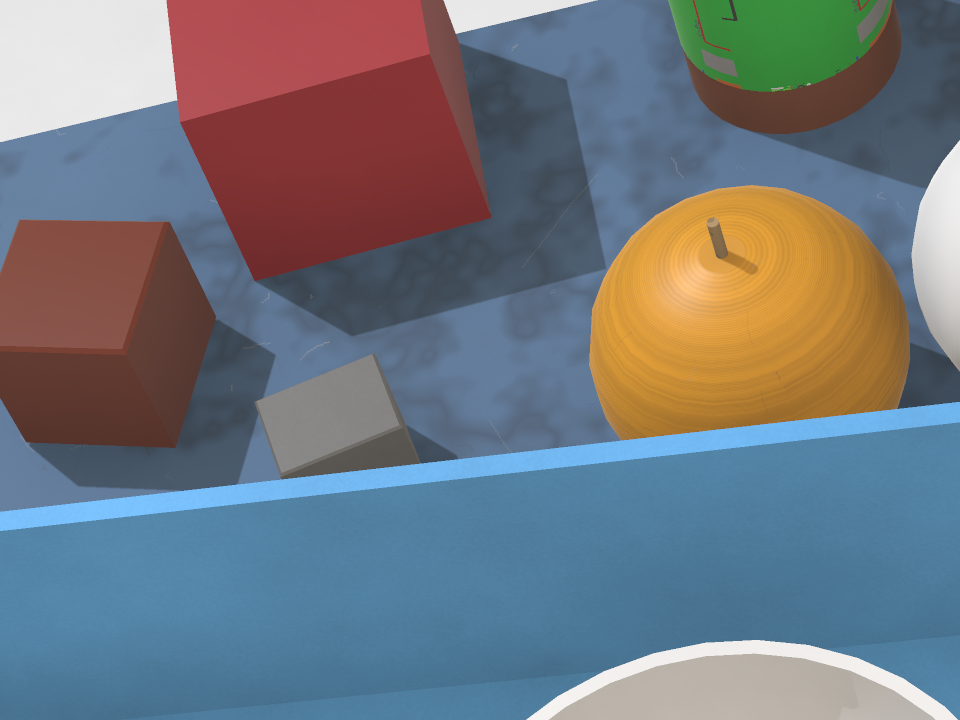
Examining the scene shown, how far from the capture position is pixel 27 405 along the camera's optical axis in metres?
0.774

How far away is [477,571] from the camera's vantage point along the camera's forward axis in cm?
68.2

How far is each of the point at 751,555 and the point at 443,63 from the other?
0.521ft

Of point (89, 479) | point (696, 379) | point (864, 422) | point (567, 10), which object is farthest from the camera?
point (567, 10)

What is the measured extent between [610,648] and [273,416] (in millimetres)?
92

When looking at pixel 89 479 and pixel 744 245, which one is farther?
pixel 89 479

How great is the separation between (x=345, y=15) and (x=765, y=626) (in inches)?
6.74

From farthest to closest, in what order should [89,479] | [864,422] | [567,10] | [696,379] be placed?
[567,10]
[89,479]
[696,379]
[864,422]

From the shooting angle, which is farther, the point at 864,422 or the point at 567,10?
the point at 567,10

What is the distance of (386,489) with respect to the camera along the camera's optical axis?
2.167 ft

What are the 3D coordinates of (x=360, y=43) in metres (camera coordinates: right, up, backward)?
(-0.026, 0.069, -0.758)

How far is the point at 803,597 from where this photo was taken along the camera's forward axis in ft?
2.248

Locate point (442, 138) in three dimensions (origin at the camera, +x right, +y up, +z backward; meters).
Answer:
(-0.008, 0.049, -0.772)

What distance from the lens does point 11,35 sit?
1.756 m

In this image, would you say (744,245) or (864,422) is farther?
(744,245)

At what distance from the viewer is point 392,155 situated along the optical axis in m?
0.774

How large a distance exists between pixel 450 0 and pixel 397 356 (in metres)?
0.936

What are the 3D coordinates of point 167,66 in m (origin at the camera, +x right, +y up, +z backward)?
(-0.155, 0.146, -1.716)

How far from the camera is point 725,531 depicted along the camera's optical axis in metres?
0.668

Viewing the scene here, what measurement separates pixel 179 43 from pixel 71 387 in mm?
81

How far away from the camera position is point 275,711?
2.373 ft

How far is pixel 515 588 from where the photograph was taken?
686mm

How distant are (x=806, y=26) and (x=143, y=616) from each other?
19.8 cm
